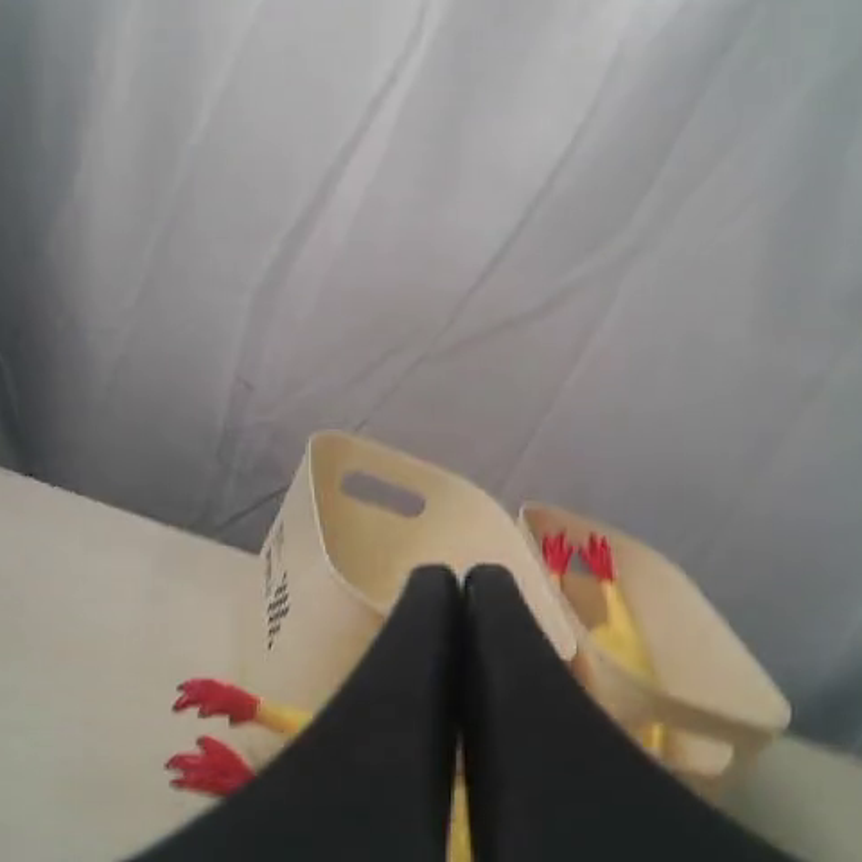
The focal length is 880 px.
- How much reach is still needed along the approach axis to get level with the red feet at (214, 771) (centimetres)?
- 21.8 cm
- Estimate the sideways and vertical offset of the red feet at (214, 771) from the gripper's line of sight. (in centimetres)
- 11.1 cm left, then 23.2 cm down
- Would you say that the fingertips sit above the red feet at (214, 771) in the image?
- yes
